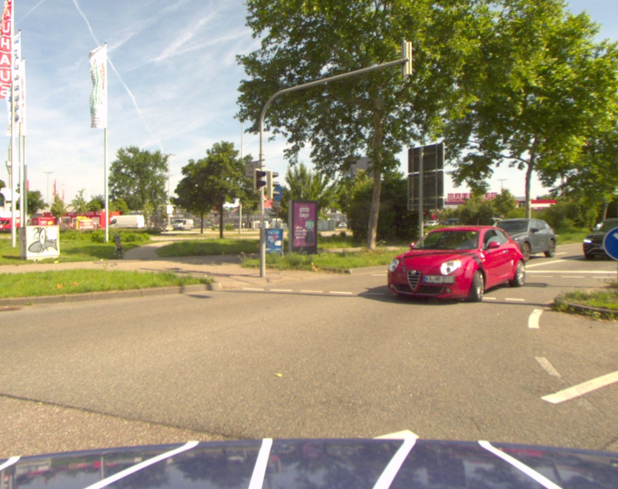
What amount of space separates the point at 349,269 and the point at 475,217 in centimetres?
3035

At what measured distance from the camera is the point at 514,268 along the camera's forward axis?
9680 mm

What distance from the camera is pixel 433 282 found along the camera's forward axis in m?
8.35

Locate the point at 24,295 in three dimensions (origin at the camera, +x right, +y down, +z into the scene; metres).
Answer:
(-5.99, 1.08, 8.34)

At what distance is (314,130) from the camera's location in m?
19.4

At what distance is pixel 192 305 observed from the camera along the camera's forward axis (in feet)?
28.4

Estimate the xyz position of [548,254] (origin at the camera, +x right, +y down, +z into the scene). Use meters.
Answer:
(9.76, 0.40, 18.58)

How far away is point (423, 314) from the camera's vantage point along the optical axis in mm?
7873

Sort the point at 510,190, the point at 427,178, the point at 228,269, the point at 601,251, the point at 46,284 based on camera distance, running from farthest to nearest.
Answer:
the point at 510,190 → the point at 427,178 → the point at 228,269 → the point at 46,284 → the point at 601,251

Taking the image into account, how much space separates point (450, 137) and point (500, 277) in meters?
20.9

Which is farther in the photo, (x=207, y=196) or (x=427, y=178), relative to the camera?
(x=207, y=196)

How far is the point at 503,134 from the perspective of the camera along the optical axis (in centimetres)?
2502

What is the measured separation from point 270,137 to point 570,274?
11642mm

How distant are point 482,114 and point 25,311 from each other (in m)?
24.9

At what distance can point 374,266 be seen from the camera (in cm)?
1450

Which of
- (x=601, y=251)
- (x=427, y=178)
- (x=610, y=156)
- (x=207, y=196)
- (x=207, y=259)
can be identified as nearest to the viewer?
(x=601, y=251)

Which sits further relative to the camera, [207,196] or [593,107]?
[207,196]

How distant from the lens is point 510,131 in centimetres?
2509

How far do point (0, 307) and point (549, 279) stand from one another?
13.2 meters

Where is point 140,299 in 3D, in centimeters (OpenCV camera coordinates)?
(-372, 120, 895)

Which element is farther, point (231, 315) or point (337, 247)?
point (337, 247)

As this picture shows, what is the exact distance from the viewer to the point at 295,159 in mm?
18161

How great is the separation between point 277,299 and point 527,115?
70.1 ft
